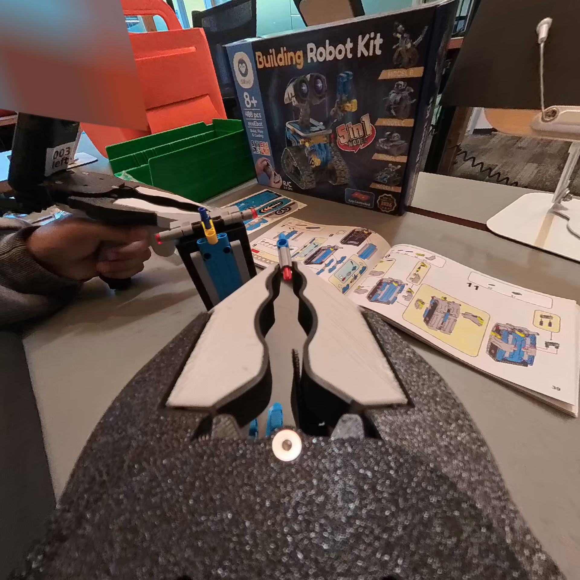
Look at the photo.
> Need depth of the spot at pixel x=553, y=259 from the camera.
a. 17 cm
b. 48 cm
c. 28 cm
c
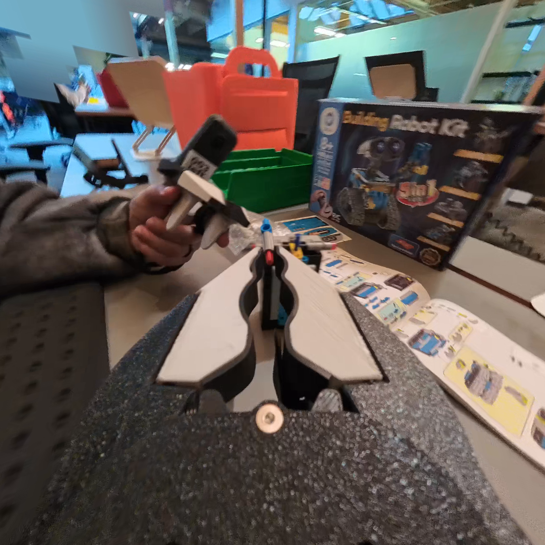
> Need depth of the spot at pixel x=74, y=429 from the camera.
a. 8 cm
b. 35 cm
c. 76 cm
d. 17 cm
d
